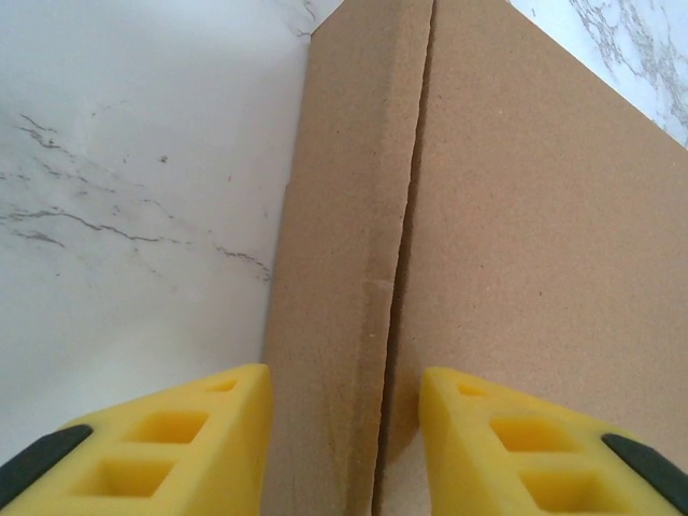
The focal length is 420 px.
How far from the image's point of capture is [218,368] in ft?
0.387

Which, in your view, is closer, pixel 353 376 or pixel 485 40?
pixel 353 376

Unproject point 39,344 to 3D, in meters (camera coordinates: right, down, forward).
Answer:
(-0.069, 0.020, 0.095)

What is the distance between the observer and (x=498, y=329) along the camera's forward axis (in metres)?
0.105

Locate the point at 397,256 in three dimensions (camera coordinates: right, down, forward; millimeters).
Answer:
(11, 0, 88)

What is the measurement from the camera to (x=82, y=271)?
100 mm

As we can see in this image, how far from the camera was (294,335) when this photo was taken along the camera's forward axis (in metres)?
0.107

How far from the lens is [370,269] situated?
86 millimetres

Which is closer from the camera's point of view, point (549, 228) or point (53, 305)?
point (53, 305)

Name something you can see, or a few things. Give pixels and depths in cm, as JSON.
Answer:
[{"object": "narrow side wall", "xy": [339, 215], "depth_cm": 9.9}]

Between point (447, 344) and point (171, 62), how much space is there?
102 mm

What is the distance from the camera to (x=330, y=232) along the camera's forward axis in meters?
0.101

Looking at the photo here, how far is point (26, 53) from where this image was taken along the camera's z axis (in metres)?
0.095

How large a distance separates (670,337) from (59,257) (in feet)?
0.664

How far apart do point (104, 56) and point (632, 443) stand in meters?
0.135

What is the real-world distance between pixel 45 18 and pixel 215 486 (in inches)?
4.26

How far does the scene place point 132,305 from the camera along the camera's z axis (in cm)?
10.6
